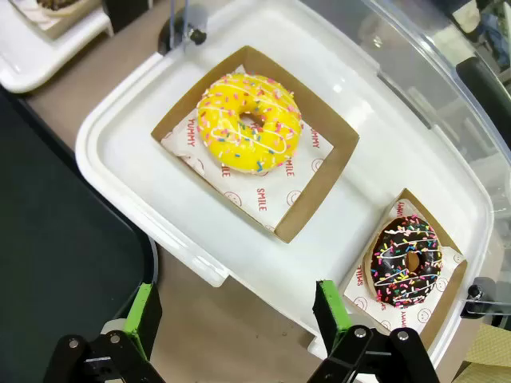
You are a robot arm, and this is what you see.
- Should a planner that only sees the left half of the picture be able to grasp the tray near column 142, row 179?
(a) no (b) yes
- (b)
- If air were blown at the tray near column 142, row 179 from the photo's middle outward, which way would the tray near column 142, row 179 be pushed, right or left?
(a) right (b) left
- (b)
